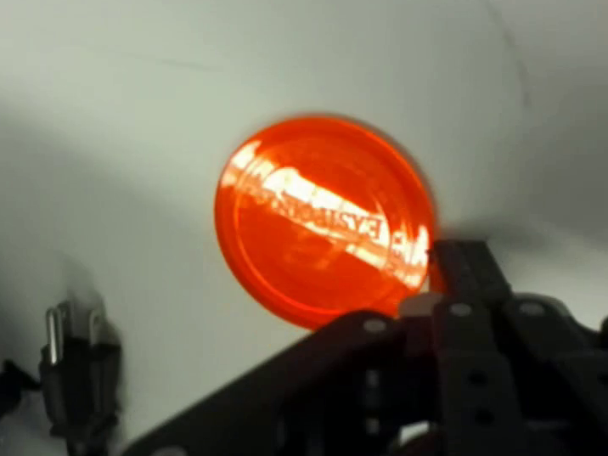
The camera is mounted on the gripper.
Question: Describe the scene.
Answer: A shiny, round orange object with raised lettering lies on a pale, smooth surface. A dark gripper reaches in from the bottom right and touches or nearly touches its edge. At the lower left there is a black plug with metal prongs.

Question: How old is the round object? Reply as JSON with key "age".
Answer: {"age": "can't tell from the photo"}

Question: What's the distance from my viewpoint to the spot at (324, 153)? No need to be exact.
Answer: approx. 17 cm

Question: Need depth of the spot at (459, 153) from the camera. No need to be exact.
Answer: approx. 16 cm

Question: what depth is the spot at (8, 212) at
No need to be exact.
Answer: approx. 23 cm

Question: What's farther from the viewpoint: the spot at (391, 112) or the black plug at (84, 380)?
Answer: the black plug at (84, 380)

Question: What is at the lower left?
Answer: It's a black plug with metal prongs.

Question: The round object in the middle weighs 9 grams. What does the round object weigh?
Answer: It weighs 9 grams.

